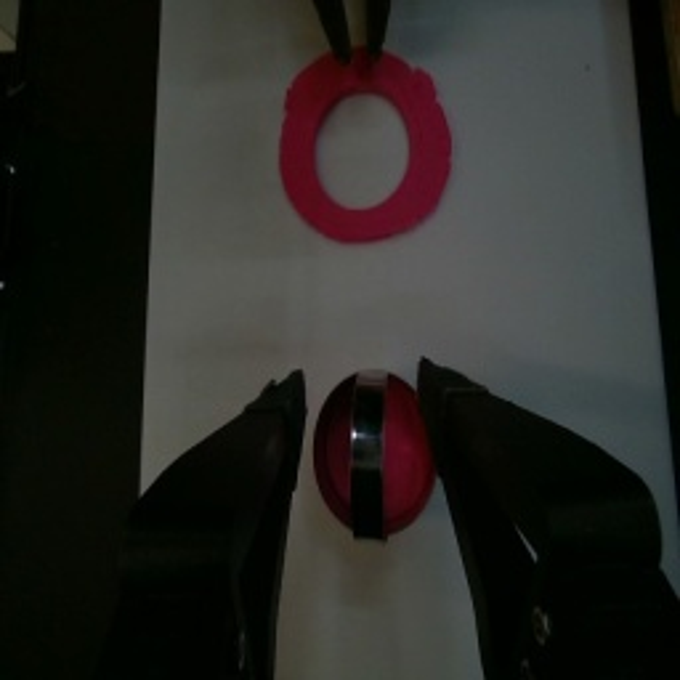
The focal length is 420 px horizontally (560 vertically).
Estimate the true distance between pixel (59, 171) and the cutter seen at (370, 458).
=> 253 mm
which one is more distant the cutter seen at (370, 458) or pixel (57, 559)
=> pixel (57, 559)
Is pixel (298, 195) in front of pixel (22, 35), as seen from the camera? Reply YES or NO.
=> YES
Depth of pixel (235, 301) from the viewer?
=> 229 mm
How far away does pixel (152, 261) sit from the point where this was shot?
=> 241 mm
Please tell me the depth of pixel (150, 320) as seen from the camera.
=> 235 mm
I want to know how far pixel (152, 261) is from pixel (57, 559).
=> 132 mm
